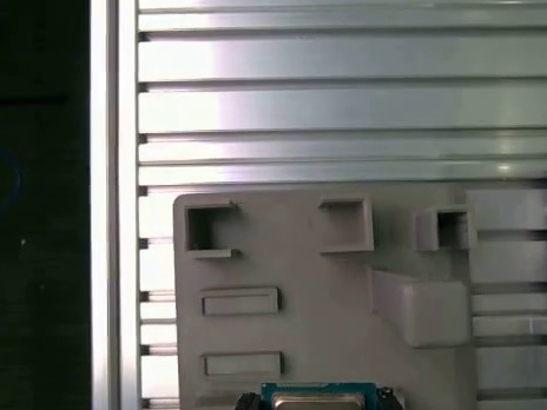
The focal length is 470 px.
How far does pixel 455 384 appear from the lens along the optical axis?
0.331m

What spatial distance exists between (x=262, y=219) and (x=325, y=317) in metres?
0.086

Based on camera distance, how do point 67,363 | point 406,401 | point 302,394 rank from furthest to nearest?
point 67,363, point 406,401, point 302,394

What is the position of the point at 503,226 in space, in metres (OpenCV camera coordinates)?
(0.175, 0.017, 0.346)

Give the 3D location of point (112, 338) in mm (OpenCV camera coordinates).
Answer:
(-121, 101, 350)

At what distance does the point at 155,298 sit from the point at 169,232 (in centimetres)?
5.1

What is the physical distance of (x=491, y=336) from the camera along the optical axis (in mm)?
341

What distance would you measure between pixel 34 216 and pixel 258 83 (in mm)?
1063

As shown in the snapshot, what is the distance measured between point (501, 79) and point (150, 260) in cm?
30.4

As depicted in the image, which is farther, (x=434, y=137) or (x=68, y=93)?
(x=68, y=93)

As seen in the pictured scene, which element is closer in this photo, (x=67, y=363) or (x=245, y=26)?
(x=245, y=26)

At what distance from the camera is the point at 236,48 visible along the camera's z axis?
1.198 ft

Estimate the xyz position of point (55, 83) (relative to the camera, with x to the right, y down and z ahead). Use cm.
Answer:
(-57.0, -31.9, 125.5)

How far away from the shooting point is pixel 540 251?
0.344 meters

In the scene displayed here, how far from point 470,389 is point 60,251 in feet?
3.694

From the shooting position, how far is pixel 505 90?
1.169 feet

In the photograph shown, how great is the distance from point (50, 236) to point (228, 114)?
40.49 inches

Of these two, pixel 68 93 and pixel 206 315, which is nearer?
pixel 206 315

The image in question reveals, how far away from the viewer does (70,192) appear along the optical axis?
1.231 m

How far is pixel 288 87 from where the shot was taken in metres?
0.363

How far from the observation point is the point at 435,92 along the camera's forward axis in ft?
1.173

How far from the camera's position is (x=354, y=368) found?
33.4cm

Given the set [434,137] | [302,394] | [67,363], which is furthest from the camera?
[67,363]
